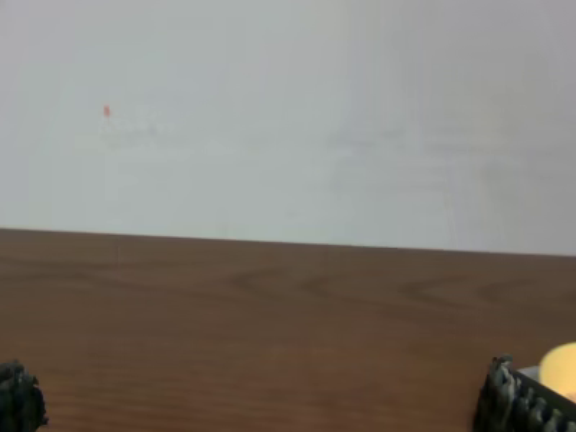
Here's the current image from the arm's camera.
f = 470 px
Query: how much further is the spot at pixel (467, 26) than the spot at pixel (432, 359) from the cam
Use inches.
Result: Something like 3.8 inches.
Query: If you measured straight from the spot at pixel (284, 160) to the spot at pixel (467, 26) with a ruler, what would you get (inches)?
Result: I'd say 9.9 inches.
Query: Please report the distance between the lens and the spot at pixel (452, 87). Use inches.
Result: Its depth is about 21.8 inches.
